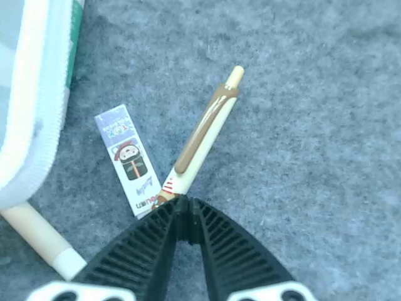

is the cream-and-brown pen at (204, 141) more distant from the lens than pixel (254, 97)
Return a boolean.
false
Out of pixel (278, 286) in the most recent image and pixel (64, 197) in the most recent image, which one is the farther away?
pixel (64, 197) in the most recent image
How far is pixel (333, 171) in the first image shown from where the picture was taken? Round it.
13 cm
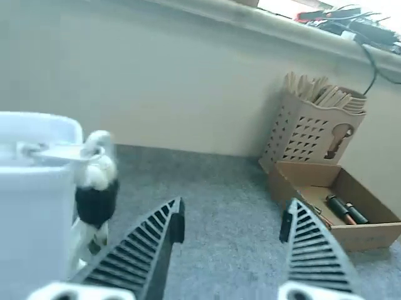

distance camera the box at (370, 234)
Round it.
42 cm
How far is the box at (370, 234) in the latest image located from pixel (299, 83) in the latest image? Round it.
28 cm
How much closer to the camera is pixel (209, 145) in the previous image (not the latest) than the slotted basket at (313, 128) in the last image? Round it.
39 cm
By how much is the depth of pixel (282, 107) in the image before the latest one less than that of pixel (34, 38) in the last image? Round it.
24 cm
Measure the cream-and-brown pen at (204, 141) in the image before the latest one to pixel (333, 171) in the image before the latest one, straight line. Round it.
6 cm
